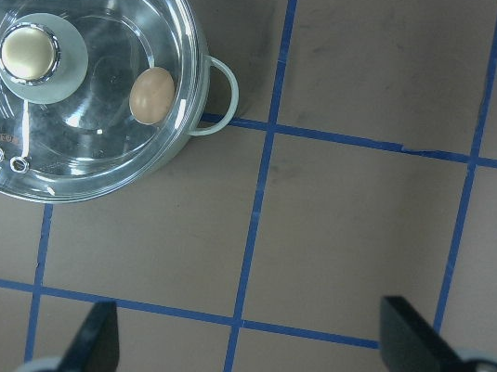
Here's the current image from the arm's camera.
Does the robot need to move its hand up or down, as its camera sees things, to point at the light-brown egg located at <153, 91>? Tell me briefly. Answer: I'd say up.
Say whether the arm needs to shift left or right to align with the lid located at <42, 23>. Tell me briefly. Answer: Going by the photo, left.
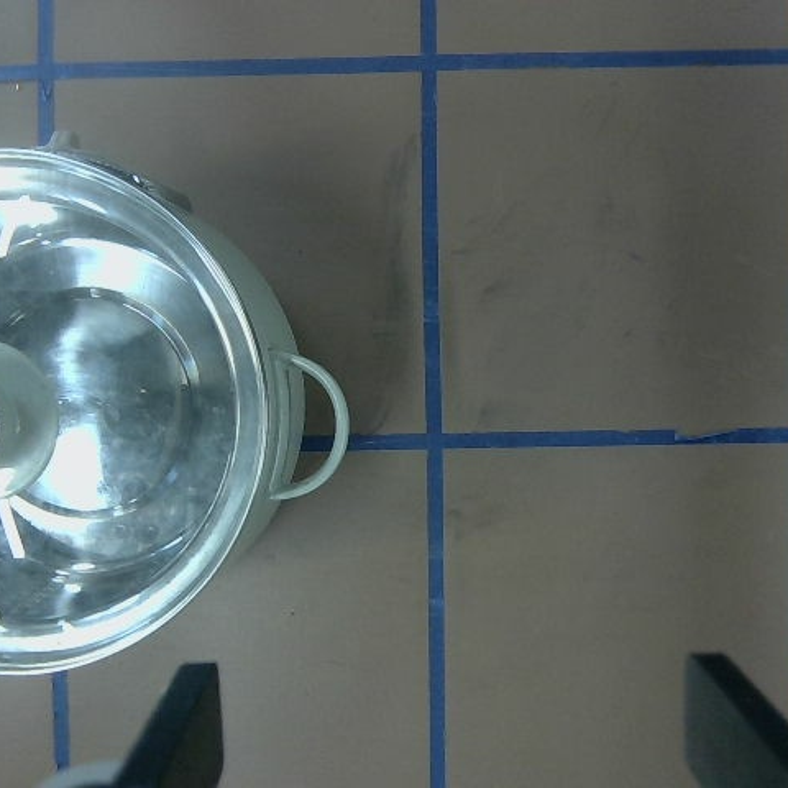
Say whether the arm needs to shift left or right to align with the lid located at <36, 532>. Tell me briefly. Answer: Going by the photo, left.
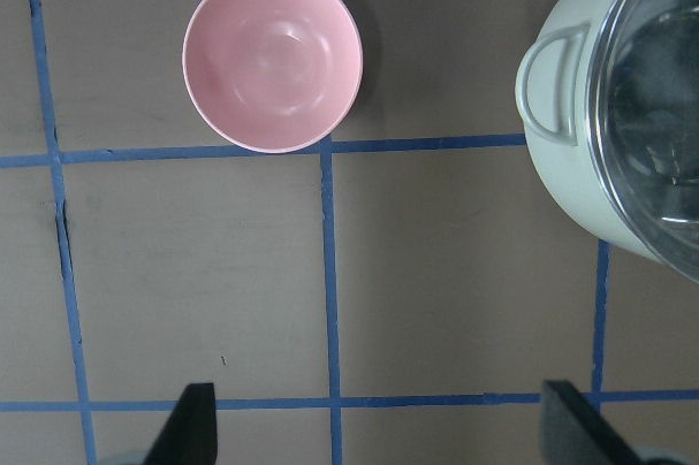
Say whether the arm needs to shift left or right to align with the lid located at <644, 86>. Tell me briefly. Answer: Going by the photo, right.
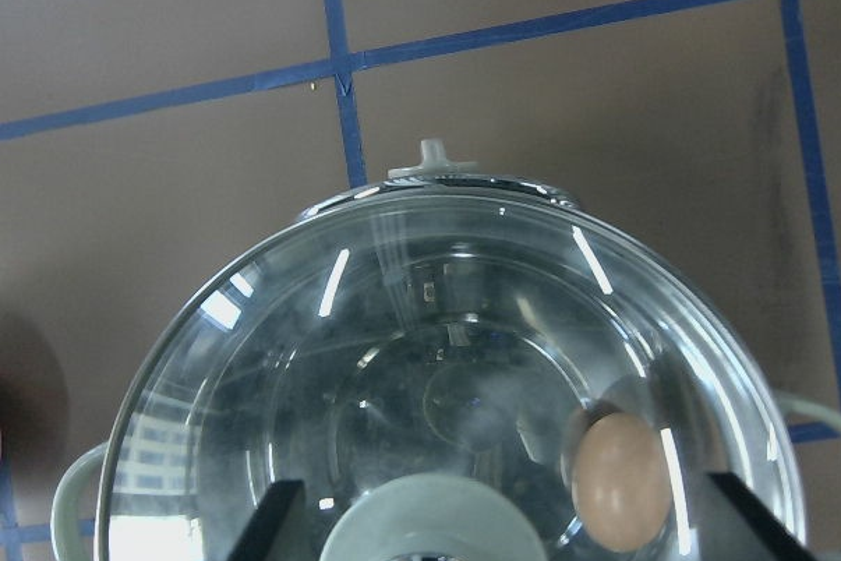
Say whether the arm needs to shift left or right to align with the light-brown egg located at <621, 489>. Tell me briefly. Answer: Going by the photo, right.
